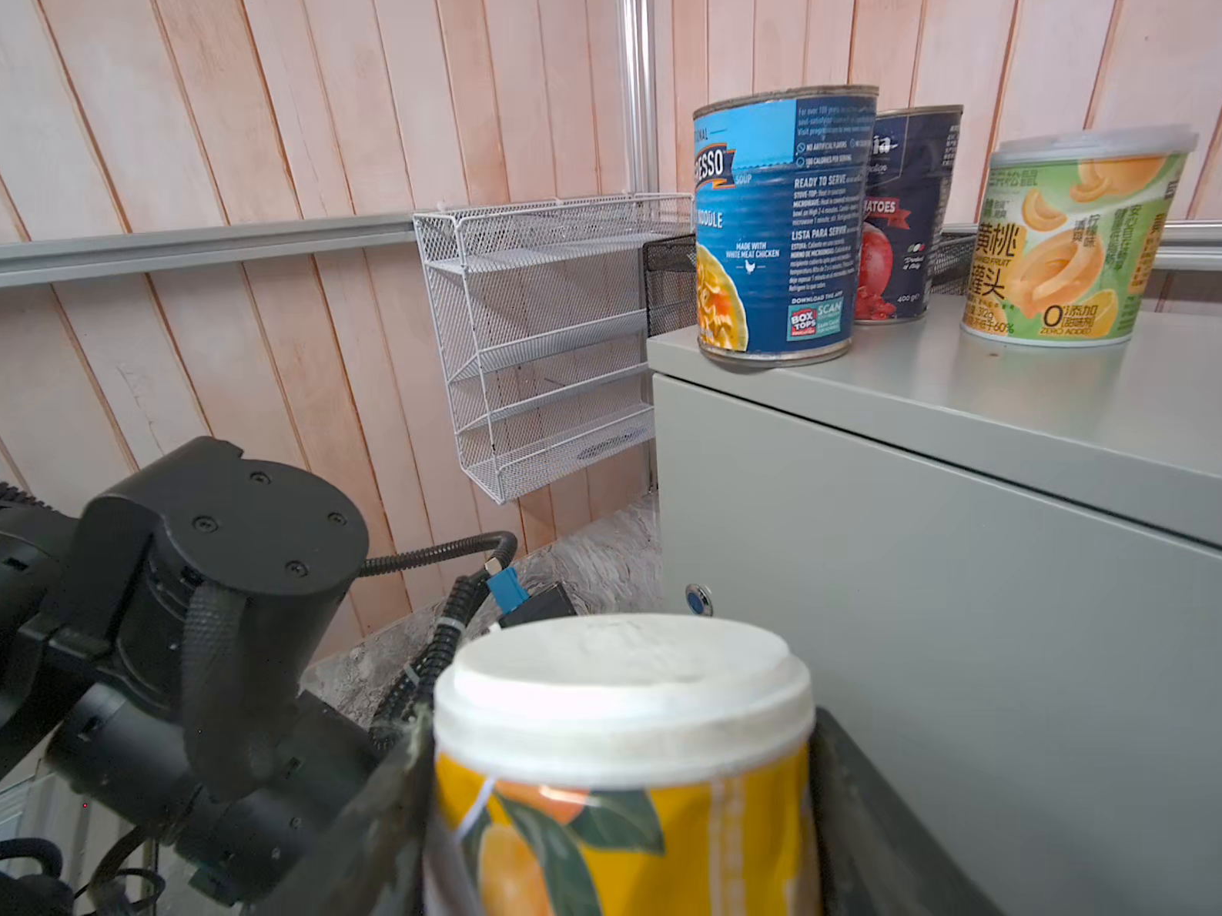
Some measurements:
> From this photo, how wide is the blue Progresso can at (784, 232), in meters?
Just about 0.077 meters.
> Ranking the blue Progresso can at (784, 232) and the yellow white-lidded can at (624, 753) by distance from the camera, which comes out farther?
The blue Progresso can is farther.
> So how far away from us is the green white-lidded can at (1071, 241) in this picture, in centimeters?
I'd estimate 23.7 centimeters.
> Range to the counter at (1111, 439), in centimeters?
The depth is 16.8 centimeters.
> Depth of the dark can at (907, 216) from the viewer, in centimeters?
Close to 28.9 centimeters.
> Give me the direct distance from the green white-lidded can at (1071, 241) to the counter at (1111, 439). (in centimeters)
~12.0 centimeters
